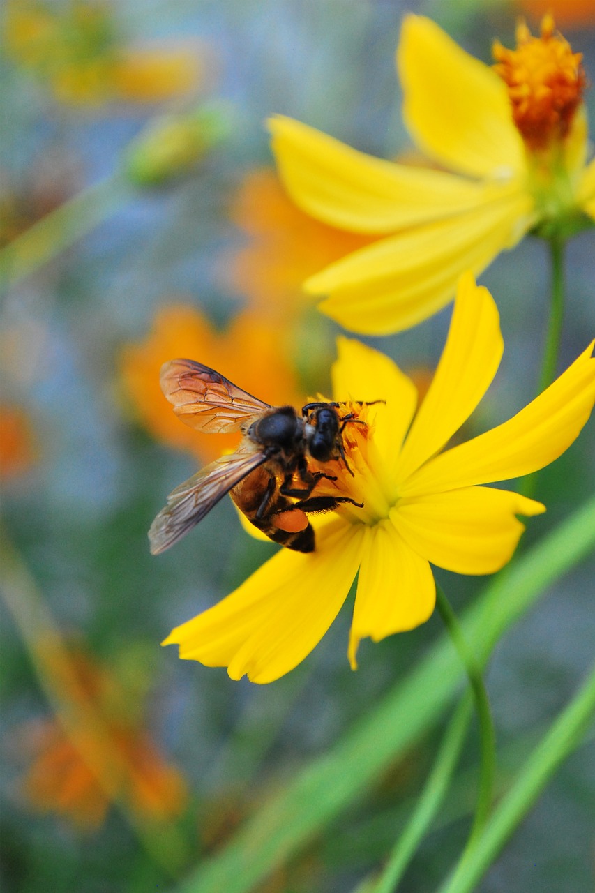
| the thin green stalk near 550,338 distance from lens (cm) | 11.9 |
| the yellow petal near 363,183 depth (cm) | 14.5 |
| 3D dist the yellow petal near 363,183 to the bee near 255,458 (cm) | 3.6 |
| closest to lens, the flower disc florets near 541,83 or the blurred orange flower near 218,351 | flower disc florets |
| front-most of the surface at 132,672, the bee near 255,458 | bee near 255,458 |
